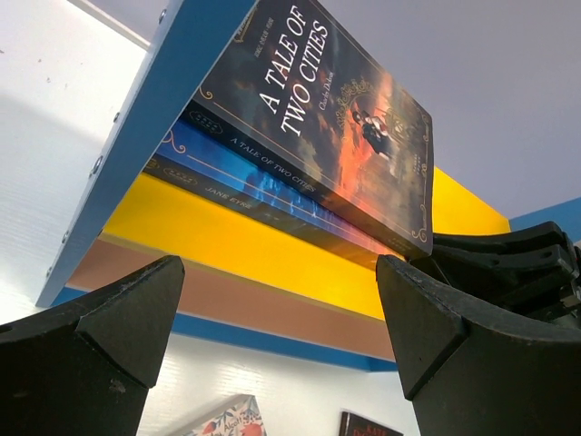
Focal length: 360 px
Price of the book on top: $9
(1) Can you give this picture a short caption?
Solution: Classic novels on a yellow shelf
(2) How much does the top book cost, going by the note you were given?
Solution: The top book costs $9.
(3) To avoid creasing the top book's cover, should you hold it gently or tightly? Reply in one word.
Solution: Gently
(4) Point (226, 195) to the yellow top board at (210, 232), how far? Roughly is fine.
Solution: 1 inch
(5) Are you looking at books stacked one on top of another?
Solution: Yes, two stacked books.
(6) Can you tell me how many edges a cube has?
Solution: 12 edges
